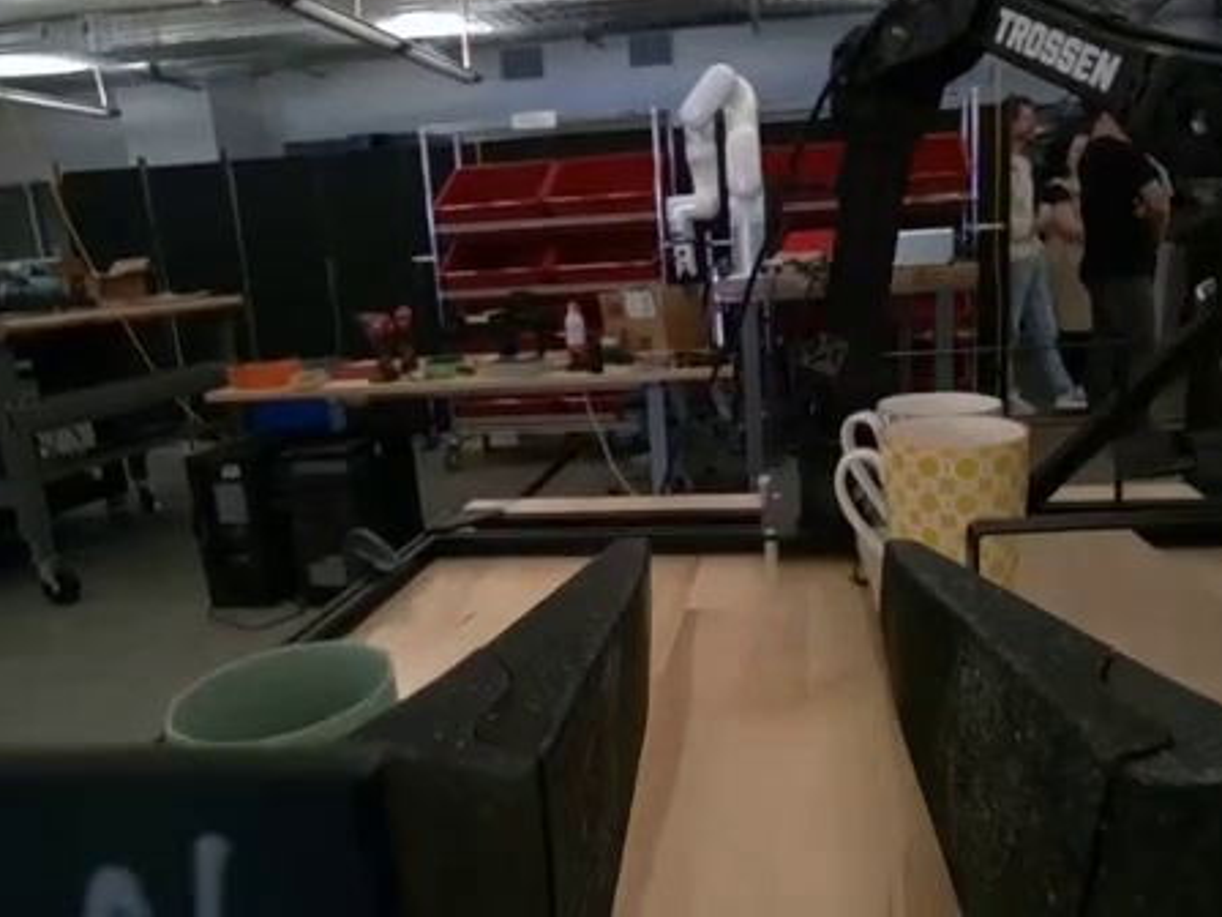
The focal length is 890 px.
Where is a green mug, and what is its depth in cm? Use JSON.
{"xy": [298, 694], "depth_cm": 39.4}
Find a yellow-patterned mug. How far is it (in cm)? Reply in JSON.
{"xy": [947, 470], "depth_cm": 49.8}
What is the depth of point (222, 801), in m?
0.036
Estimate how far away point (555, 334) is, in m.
3.123
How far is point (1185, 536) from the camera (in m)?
0.747
